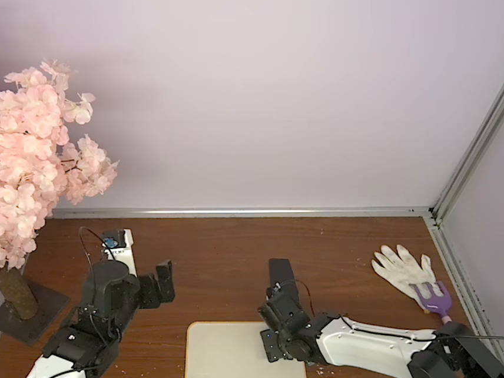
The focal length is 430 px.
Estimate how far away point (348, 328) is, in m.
0.640
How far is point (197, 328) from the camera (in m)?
0.992
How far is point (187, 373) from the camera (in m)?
0.927
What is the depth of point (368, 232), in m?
1.206
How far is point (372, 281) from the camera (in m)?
1.088
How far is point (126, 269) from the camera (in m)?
0.614
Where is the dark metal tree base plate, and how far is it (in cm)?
(5, 320), 102.4 cm
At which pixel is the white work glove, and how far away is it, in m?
(396, 268), 1.103 m
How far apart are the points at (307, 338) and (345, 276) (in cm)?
46.7
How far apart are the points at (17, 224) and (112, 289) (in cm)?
22.0
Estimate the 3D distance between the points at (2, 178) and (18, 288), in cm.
35.0
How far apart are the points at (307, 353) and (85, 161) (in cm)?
53.4
